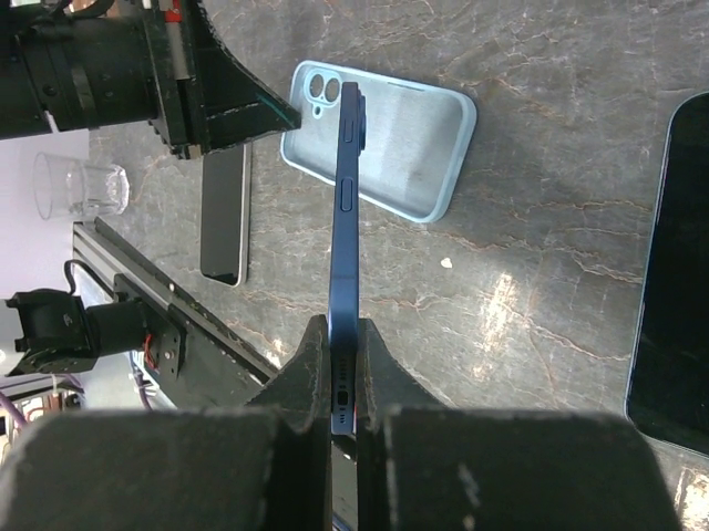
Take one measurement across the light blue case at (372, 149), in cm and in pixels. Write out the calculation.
Actual size ≈ 7.8 cm
Opposite edges: (362, 197), (389, 77)
Size in pixels = √((389 − 362)² + (197 − 77)²) = 123 px
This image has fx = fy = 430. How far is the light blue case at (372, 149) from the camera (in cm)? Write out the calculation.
Distance = focal length × actual size ÷ size in pixels = 430 × 7.8 ÷ 123 = 27.3 cm
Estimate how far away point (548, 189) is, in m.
0.216
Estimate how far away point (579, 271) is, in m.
0.209
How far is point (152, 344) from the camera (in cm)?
53.6
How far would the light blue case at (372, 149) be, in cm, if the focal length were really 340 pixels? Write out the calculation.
Distance = focal length × actual size ÷ size in pixels = 340 × 7.8 ÷ 123 = 21.6 cm
